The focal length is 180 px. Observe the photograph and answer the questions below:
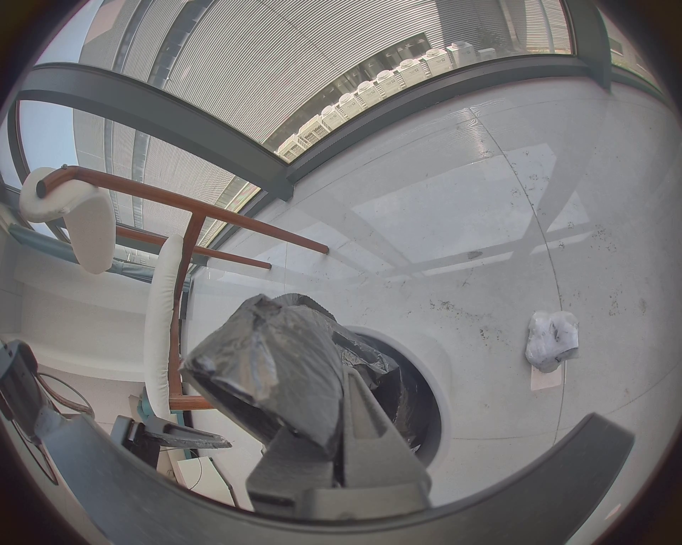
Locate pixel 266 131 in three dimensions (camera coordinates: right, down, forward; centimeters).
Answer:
(-31.0, -59.9, 61.8)

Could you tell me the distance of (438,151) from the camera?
423 mm

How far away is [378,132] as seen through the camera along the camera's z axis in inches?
22.52

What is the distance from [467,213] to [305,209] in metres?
0.594

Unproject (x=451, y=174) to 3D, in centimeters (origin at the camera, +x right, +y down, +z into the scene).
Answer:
(28.8, -25.9, 39.4)

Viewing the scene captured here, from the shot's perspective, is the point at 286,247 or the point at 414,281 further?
the point at 286,247

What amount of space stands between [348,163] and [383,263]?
1.436 feet

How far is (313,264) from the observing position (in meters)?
0.632

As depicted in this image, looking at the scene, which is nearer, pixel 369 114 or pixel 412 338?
pixel 412 338

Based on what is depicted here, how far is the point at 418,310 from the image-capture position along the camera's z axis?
0.393 meters

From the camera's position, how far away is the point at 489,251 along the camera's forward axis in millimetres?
320

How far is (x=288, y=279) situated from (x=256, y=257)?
1.140 feet

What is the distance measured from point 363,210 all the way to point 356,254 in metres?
0.143

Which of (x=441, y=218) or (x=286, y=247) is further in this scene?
(x=286, y=247)

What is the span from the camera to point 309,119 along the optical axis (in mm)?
591

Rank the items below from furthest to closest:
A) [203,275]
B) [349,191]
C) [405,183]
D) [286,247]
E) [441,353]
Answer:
[203,275], [286,247], [349,191], [405,183], [441,353]

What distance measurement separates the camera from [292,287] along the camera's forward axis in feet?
2.232

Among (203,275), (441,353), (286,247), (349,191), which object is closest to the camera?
(441,353)

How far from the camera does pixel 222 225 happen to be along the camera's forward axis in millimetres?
1285

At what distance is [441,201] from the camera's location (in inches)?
15.86

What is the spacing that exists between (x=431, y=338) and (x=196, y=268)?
2.463m

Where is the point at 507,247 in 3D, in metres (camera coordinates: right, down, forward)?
(0.347, -0.055, 0.297)

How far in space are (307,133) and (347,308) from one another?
0.725m
